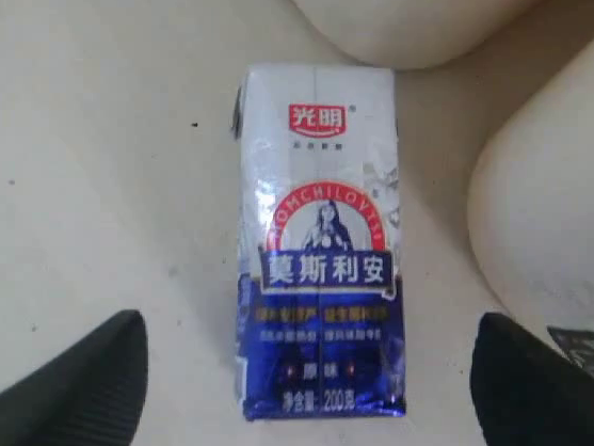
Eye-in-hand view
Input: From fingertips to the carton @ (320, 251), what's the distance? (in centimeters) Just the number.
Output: 3.3
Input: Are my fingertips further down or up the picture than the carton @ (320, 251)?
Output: down
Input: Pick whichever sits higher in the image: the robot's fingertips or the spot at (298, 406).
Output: the robot's fingertips
